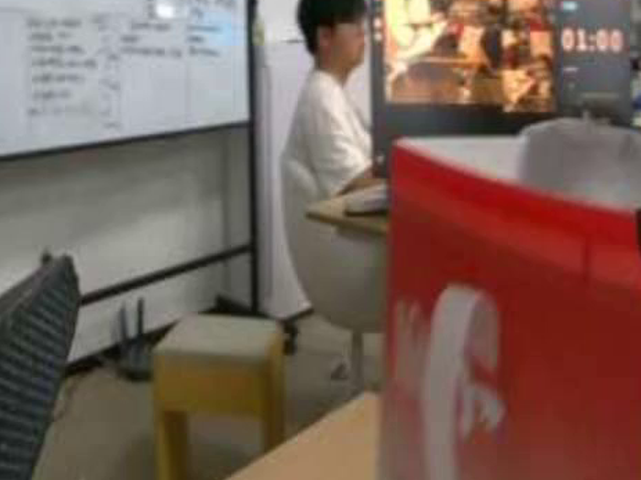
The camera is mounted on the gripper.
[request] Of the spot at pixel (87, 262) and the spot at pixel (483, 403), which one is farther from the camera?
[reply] The spot at pixel (87, 262)
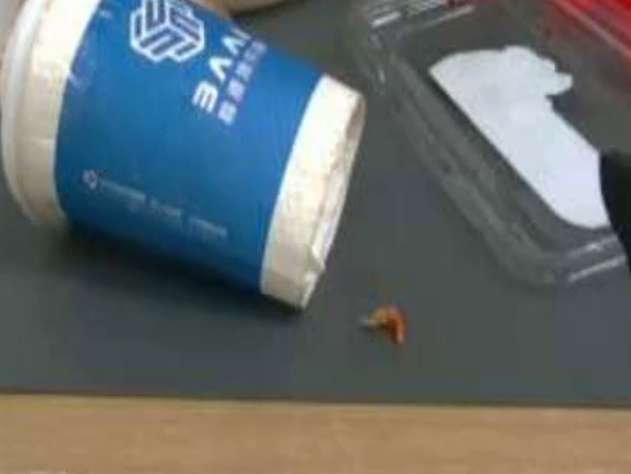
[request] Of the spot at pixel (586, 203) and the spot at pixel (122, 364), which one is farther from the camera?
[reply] The spot at pixel (586, 203)
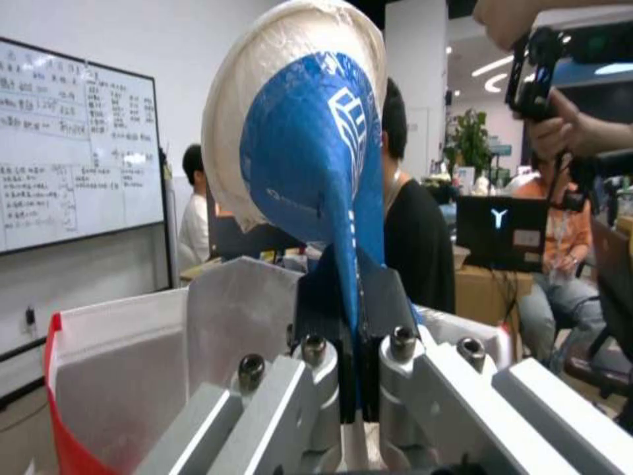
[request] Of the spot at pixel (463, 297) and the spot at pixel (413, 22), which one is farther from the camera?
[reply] The spot at pixel (413, 22)
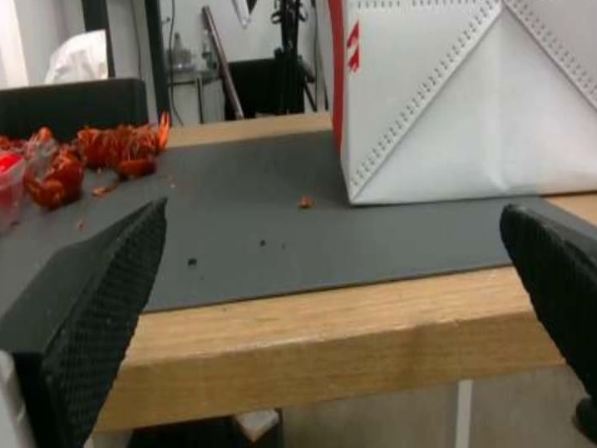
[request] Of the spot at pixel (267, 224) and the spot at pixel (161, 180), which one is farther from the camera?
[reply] The spot at pixel (161, 180)
